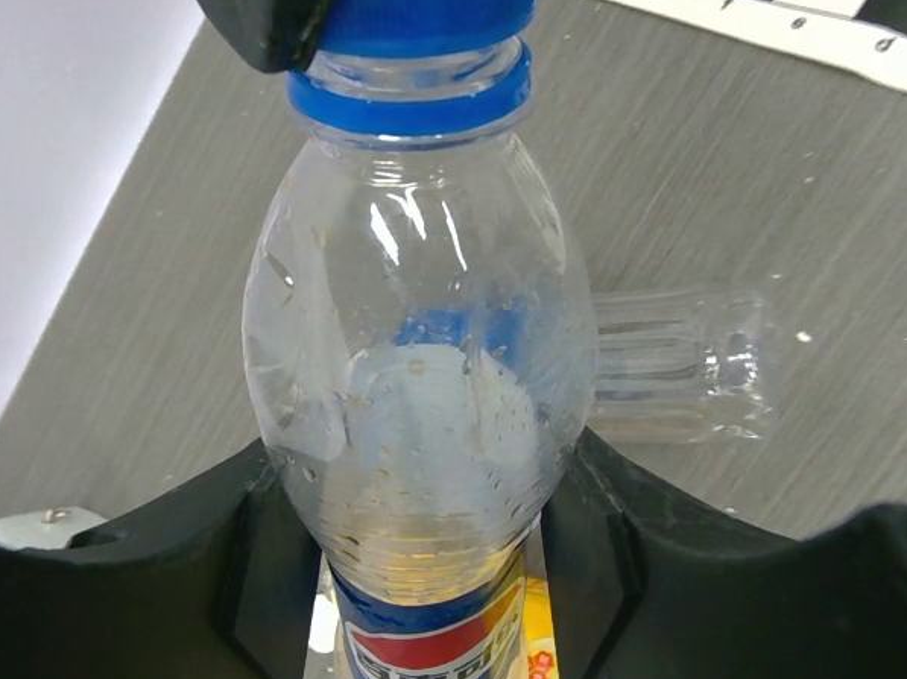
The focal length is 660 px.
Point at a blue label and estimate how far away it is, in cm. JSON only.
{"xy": [435, 652], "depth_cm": 11.7}
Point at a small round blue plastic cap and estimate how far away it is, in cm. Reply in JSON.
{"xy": [407, 14], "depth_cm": 6.4}
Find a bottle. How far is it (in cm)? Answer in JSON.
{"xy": [421, 334], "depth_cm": 8.2}
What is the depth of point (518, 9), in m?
0.070
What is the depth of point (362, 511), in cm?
9.3
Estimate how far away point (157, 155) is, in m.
0.544
